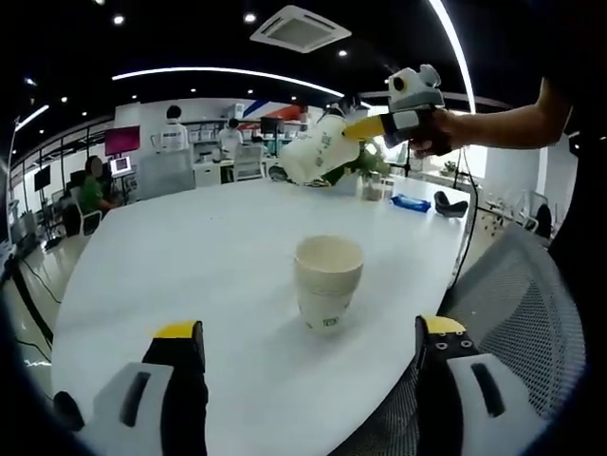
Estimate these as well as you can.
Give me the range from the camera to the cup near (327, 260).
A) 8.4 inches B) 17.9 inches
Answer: A)
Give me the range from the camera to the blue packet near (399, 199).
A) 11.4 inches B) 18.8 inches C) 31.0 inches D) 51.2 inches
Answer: C)
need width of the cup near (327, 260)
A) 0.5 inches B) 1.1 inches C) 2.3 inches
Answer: C)
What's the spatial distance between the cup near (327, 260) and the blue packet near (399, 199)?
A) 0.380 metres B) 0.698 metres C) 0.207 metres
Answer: B)
